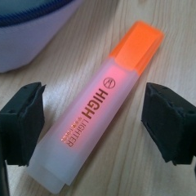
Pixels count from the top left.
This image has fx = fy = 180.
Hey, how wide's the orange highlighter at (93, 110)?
around 1.0in
